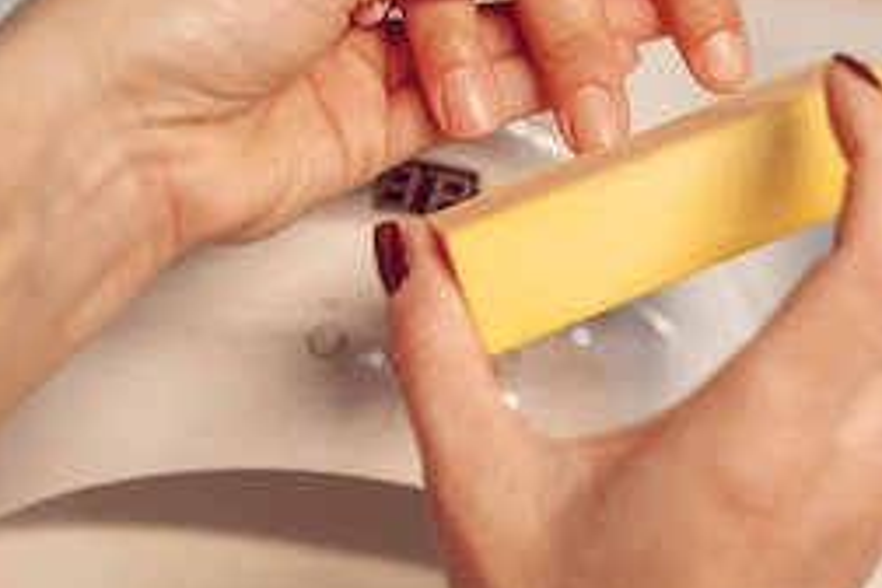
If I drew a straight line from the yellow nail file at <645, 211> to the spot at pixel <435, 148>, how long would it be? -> About 0.092 m.
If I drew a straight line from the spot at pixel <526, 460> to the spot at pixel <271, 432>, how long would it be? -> About 0.108 m.
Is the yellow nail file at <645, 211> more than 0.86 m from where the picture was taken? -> no
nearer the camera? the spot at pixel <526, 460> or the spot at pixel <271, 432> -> That's the spot at pixel <526, 460>.
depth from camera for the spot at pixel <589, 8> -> Looks like 0.535 m.
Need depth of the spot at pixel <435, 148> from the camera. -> Its depth is about 0.541 m.
